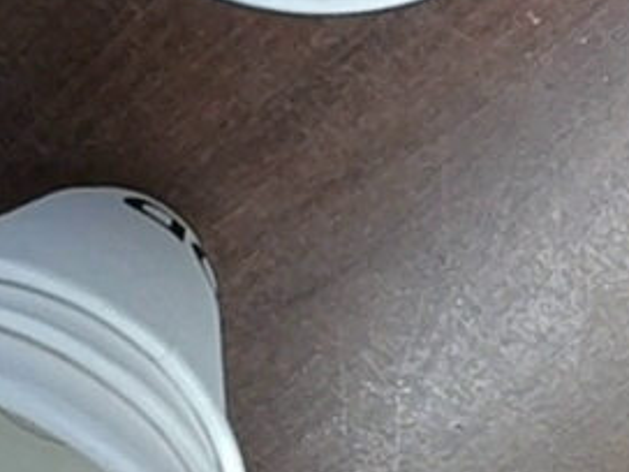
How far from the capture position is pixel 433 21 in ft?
0.682

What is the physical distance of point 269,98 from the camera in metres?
0.211

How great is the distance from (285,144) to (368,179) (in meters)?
0.025

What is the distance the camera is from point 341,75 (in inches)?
8.29

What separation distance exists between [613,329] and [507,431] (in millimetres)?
47

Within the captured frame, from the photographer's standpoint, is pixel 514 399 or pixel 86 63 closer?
pixel 86 63

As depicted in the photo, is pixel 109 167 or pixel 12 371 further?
pixel 109 167

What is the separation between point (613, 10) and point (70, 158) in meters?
0.163

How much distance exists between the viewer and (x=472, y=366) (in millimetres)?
237

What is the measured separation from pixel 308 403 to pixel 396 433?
30 mm

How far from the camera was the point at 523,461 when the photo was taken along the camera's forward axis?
0.248 metres

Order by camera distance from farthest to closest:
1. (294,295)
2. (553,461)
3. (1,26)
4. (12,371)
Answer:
(553,461)
(294,295)
(1,26)
(12,371)

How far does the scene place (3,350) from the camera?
0.286 ft

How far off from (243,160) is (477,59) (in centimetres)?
7.2

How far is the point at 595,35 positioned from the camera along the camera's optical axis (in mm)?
211

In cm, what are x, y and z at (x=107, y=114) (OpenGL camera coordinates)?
(-5.7, 3.4, -20.9)

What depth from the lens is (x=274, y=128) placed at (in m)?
0.213

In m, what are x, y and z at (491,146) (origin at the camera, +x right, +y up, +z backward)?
(0.051, 0.025, -0.219)

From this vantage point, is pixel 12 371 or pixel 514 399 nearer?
pixel 12 371

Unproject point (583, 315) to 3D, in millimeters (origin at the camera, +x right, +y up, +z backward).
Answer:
(85, -25, -235)

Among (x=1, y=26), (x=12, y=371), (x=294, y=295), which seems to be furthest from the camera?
(x=294, y=295)

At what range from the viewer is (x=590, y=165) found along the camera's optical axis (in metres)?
0.222

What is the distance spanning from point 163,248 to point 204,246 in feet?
0.090
